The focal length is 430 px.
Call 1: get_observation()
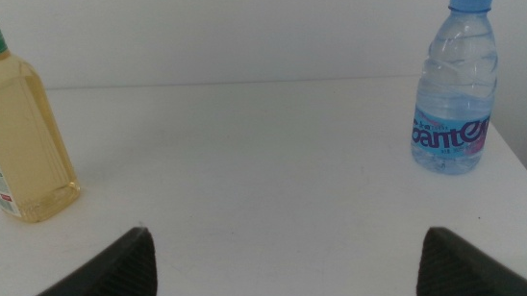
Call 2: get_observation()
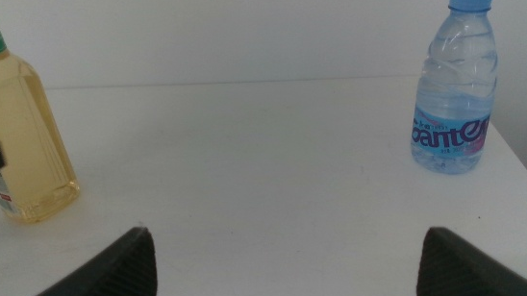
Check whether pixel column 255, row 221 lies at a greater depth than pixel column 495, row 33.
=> No
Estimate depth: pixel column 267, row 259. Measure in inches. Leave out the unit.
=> 13.3
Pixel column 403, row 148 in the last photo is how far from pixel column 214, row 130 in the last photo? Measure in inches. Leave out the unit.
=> 8.4
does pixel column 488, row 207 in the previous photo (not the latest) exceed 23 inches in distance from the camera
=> No
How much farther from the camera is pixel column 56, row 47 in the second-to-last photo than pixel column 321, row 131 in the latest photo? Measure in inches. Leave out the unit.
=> 5.1
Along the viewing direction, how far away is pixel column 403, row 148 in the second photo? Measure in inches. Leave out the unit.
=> 18.2
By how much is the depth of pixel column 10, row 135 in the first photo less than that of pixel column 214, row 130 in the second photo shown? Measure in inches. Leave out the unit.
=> 6.5
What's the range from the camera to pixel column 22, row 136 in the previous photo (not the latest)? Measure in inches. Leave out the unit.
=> 13.9
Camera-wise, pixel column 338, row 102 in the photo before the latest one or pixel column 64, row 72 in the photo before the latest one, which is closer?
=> pixel column 338, row 102 in the photo before the latest one
